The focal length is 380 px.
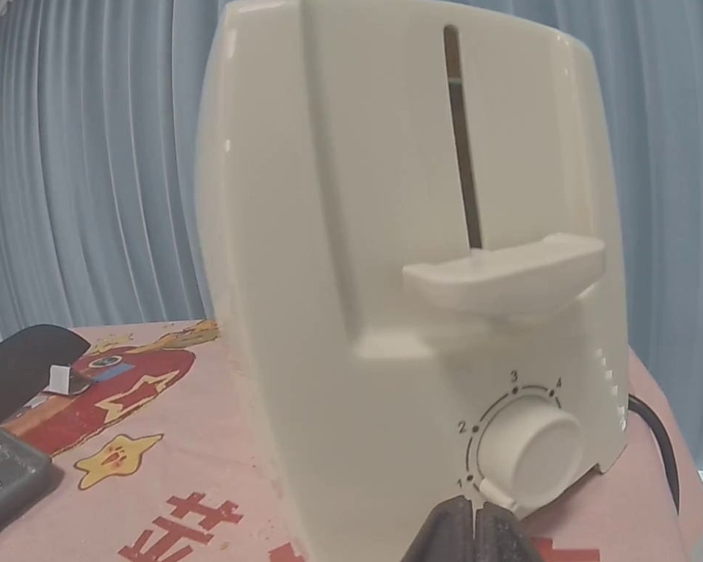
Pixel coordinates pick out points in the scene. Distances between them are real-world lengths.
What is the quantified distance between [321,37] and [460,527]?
10.7 centimetres

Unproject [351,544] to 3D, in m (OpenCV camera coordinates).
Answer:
(-0.004, 0.067, 0.087)

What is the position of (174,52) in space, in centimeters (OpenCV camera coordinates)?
(-59.5, -70.5, 112.4)

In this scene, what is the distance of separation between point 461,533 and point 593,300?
76mm

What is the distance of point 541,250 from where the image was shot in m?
0.08

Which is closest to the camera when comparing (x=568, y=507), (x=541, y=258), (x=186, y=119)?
(x=541, y=258)

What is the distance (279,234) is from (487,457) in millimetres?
70

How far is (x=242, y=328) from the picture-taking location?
0.08 meters

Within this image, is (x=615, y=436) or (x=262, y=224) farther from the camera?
(x=615, y=436)

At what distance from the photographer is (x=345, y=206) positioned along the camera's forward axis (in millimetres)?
82

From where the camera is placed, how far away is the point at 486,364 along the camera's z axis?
0.09 m

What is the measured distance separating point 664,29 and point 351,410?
982 mm

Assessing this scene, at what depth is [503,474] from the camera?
79mm

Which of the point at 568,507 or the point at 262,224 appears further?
the point at 568,507

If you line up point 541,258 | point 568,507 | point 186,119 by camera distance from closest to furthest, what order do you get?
1. point 541,258
2. point 568,507
3. point 186,119

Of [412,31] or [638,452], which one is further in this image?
[638,452]

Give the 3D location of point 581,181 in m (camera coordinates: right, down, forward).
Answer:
(0.065, -0.031, 0.095)

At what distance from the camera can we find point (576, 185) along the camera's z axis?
0.10m

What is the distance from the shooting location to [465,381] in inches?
3.38

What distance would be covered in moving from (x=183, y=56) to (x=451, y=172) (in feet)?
4.47

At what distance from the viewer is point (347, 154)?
0.08 meters

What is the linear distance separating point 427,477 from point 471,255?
0.185 ft

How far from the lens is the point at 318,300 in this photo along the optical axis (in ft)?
0.27
